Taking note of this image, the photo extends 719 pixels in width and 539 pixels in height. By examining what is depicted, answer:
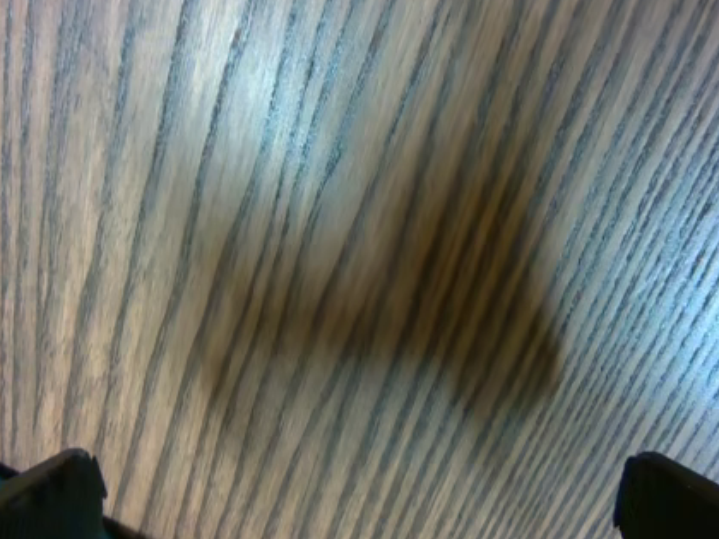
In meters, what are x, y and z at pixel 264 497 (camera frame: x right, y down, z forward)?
(-0.024, 0.057, 0.138)

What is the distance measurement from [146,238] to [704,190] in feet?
0.360

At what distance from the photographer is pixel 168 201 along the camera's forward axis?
0.379ft

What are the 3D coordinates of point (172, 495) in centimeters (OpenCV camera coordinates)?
(-4.9, 5.9, 14.3)

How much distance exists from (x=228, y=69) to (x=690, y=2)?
0.080 metres

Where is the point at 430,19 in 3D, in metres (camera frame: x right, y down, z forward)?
(0.012, -0.044, 0.097)

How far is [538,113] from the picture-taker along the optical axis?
0.099 m

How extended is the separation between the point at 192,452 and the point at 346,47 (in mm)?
101

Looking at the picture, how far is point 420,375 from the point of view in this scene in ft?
0.394

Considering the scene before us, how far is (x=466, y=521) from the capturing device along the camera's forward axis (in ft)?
0.430

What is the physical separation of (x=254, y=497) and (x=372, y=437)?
0.037 m

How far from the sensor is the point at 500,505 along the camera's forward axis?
0.420ft

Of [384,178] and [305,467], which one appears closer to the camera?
[384,178]

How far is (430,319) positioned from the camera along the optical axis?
0.378 feet

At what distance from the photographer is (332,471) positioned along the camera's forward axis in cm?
13.2

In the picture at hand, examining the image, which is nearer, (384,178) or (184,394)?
(384,178)

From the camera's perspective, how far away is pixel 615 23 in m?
0.093

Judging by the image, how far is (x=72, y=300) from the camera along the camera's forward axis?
12.8cm

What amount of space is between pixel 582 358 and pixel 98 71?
4.44 inches
